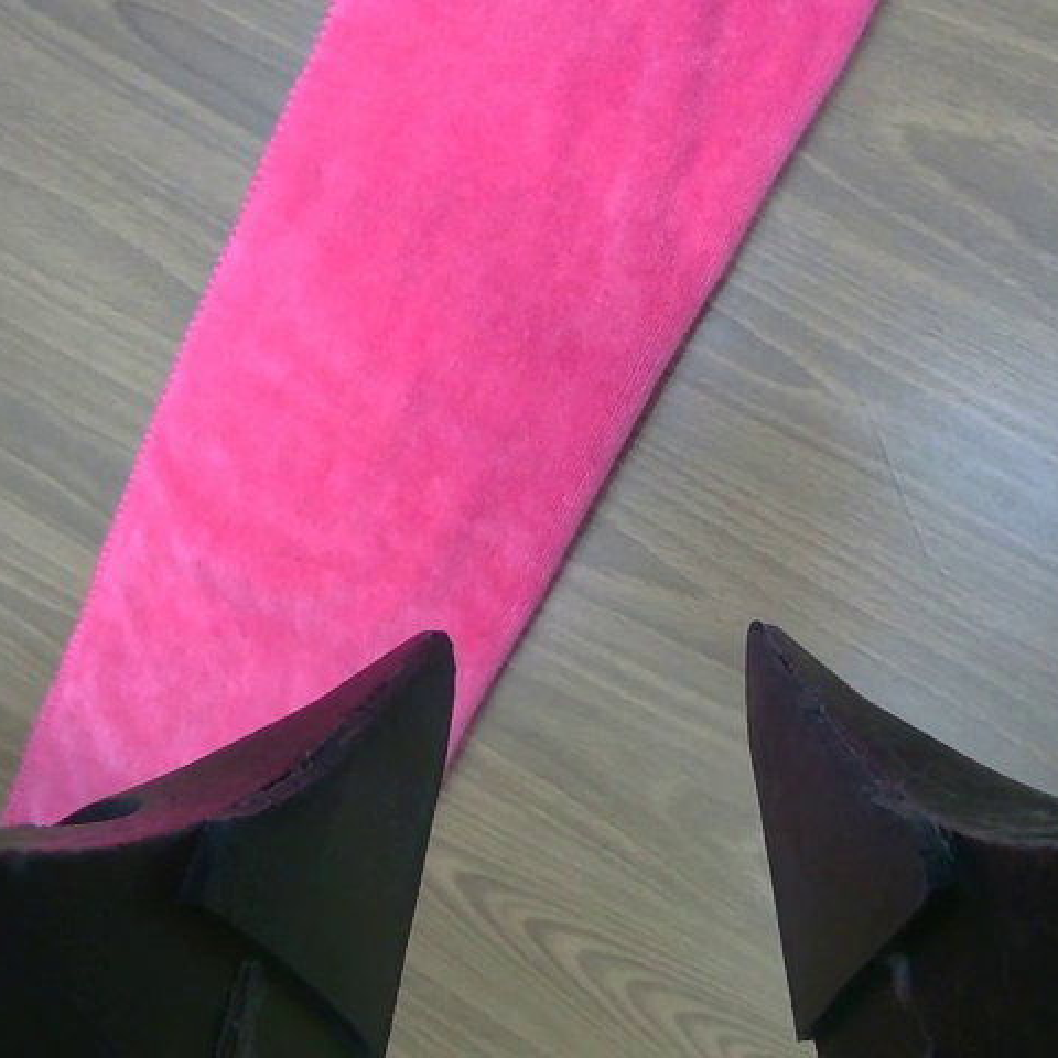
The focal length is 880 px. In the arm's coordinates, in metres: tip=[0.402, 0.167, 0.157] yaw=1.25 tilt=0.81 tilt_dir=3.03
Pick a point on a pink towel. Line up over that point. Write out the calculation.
Pink towel: at (503, 197)
Spot straight below the gripper: (700, 561)
Offset right in the image ≈ -0.057 m
Offset up in the image ≈ 0.111 m
Image right, in the arm's axes = (cos(yaw), sin(yaw)) = (cos(1.25), sin(1.25)) = (0.315, 0.949)
Image up, in the arm's axes = (-sin(yaw), cos(yaw)) = (-0.949, 0.315)
Move = offset right * image right + offset up * image up = -0.057 * (0.315, 0.949) + 0.111 * (-0.949, 0.315) = (-0.123, -0.019) m
Target = tip + move = (0.402, 0.167) + (-0.123, -0.019) = (0.279, 0.148) m
Length of the move = sqrt((-0.123)^2 + (-0.019)^2) = 0.124 m
Lined up before moving (within 0.02 m)? 0.124 >= 0.02, so no
